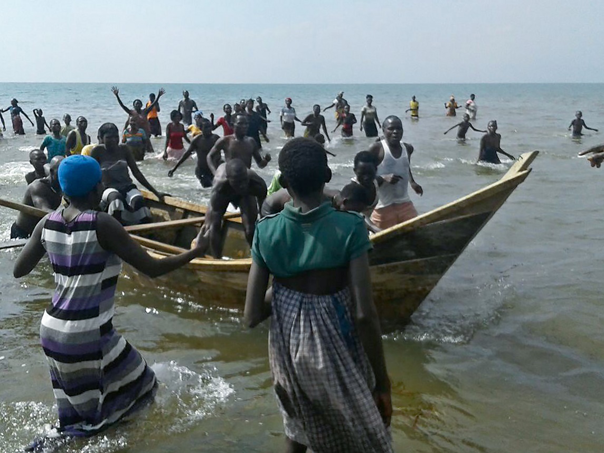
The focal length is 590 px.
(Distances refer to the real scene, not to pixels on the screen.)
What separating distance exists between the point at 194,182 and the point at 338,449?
11.9 metres

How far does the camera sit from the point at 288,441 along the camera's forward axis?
2.63m

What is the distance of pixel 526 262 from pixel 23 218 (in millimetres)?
6379

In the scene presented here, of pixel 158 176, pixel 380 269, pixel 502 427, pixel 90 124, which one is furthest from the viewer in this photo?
pixel 90 124

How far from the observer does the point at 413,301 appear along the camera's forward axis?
5027 millimetres

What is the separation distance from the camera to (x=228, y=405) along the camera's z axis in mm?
4316

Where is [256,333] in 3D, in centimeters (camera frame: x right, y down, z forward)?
(-43, 100, 550)

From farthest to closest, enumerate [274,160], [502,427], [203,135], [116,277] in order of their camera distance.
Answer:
[274,160] → [203,135] → [502,427] → [116,277]

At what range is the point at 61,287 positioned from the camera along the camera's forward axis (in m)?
3.08

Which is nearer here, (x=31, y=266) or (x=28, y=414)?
(x=31, y=266)

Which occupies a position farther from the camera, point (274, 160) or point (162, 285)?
point (274, 160)

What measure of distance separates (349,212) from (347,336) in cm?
50

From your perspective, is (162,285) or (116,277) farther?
(162,285)

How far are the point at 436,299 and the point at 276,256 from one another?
436 cm

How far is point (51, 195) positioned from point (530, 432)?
5540 mm

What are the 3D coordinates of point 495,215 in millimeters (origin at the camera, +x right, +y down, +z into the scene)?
(3542, -208, 10734)

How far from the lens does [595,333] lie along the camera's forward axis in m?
5.48

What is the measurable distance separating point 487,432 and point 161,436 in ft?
7.09

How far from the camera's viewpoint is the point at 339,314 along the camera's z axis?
7.60ft

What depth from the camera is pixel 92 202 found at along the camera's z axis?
3.06 meters

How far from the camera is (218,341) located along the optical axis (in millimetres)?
5409

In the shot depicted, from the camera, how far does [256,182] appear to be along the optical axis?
583 cm

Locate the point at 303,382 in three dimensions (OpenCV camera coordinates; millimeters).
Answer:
(5, 623, 2354)
